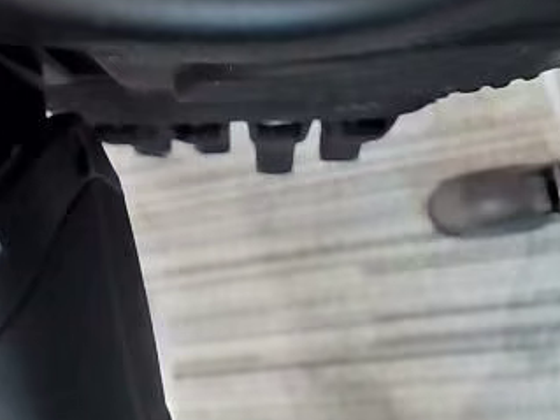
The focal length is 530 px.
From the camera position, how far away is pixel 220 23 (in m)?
0.053

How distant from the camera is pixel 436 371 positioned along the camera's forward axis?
0.590 meters

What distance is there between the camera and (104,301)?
67mm

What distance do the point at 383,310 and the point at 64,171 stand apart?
0.560 m

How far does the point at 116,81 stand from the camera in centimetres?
7.0

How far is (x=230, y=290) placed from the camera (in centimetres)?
62.2

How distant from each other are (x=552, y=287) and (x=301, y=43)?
58.4 cm

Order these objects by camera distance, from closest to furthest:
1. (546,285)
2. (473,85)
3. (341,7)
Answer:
1. (341,7)
2. (473,85)
3. (546,285)

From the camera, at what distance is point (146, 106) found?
80 millimetres

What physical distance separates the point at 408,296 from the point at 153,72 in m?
0.556

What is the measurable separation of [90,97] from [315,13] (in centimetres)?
3.9

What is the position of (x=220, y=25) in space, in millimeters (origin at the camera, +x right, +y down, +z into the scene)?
(-6, -19, 53)

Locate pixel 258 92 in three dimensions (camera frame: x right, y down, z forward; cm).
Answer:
(-0.3, -1.7, 7.6)

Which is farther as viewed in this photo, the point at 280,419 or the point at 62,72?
the point at 280,419

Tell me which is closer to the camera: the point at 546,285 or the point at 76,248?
the point at 76,248

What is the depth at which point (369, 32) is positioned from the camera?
5.7cm

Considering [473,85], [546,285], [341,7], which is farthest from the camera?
[546,285]

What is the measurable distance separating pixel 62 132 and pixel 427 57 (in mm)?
47

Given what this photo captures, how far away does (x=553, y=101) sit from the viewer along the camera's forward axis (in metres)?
0.574

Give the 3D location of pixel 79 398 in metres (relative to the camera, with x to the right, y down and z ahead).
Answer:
(-0.023, 0.022, 0.060)

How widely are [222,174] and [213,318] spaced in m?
0.172

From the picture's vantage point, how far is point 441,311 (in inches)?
23.07

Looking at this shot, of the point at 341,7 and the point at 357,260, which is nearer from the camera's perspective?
the point at 341,7
